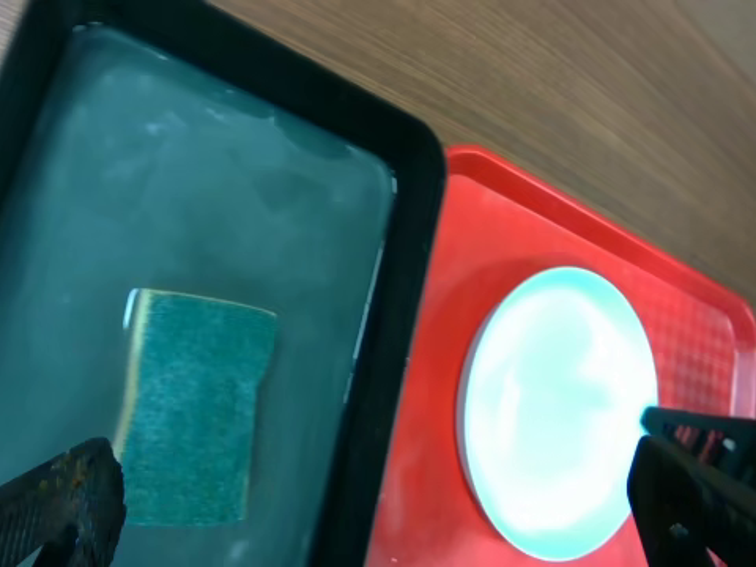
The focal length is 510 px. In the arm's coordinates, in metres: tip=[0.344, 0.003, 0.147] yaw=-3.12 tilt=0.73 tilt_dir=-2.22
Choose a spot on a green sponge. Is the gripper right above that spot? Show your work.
Green sponge: pixel (194, 405)
Going straight down, the gripper lands at: (215, 391)
Gap right in the picture ≈ -0.008 m
Gap up in the picture ≈ -0.005 m
Picture right, in the arm's axes = (cos(yaw), sin(yaw)) = (cos(-3.12), sin(-3.12)) = (-1.000, -0.022)
Picture up, in the arm's axes = (-sin(yaw), cos(yaw)) = (0.022, -1.000)
Move = gap right × picture right + gap up × picture up = -0.008 × (-1.000, -0.022) + (-0.005) × (0.022, -1.000) = (0.008, 0.005) m
Target = tip + move = (0.344, 0.003) + (0.008, 0.005) = (0.352, 0.008) m
Distance to move = √(0.008² + 0.005²) = 0.009 m
Lined up (within 0.02 m)? 0.009 < 0.02, so yes
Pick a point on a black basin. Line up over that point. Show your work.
Black basin: pixel (265, 188)
Going straight down, the gripper lands at: (215, 391)
Gap right in the picture ≈ 0.026 m
Gap up in the picture ≈ 0.095 m
Picture right, in the arm's axes = (cos(yaw), sin(yaw)) = (cos(-3.12), sin(-3.12)) = (-1.000, -0.022)
Picture up, in the arm's axes = (-sin(yaw), cos(yaw)) = (0.022, -1.000)
Move = gap right × picture right + gap up × picture up = 0.026 × (-1.000, -0.022) + 0.095 × (0.022, -1.000) = (-0.024, -0.096) m
Target = tip + move = (0.344, 0.003) + (-0.024, -0.096) = (0.320, -0.093) m
Distance to move = √((-0.024)² + (-0.096)²) = 0.099 m
Lined up before the move (within 0.02 m)? 0.099 ≥ 0.02, so no
